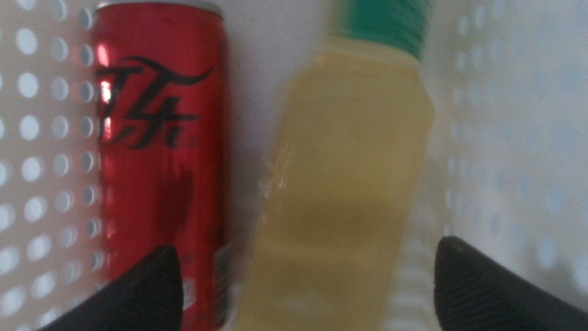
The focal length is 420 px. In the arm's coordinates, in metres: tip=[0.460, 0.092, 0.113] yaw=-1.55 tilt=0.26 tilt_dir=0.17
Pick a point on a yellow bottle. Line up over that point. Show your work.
Yellow bottle: pixel (344, 192)
Going straight down, the gripper lands at: (309, 227)
Offset right in the picture ≈ 0.014 m
Offset up in the picture ≈ 0.014 m
Picture right, in the arm's axes = (cos(yaw), sin(yaw)) = (cos(-1.55), sin(-1.55)) = (0.021, -1.000)
Picture up, in the arm's axes = (-sin(yaw), cos(yaw)) = (1.000, 0.021)
Move = offset right × picture right + offset up × picture up = 0.014 × (0.021, -1.000) + 0.014 × (1.000, 0.021) = (0.014, -0.014) m
New position = tip + move = (0.460, 0.092) + (0.014, -0.014) = (0.474, 0.078) m
Length of the move = √(0.014² + (-0.014)²) = 0.01980 m
Lined up before moving (within 0.02 m)? 0.01980 < 0.02, so yes
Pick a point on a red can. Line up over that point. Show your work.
Red can: pixel (162, 157)
Going straight down, the gripper lands at: (309, 227)
Offset right in the picture ≈ -0.058 m
Offset up in the picture ≈ 0.030 m
Picture right, in the arm's axes = (cos(yaw), sin(yaw)) = (cos(-1.55), sin(-1.55)) = (0.021, -1.000)
Picture up, in the arm's axes = (-sin(yaw), cos(yaw)) = (1.000, 0.021)
Move = offset right × picture right + offset up × picture up = -0.058 × (0.021, -1.000) + 0.030 × (1.000, 0.021) = (0.029, 0.059) m
New position = tip + move = (0.460, 0.092) + (0.029, 0.059) = (0.489, 0.151) m
Length of the move = √(0.029² + 0.059²) = 0.066 m
Lined up before moving (within 0.02 m)? 0.066 ≥ 0.02, so no
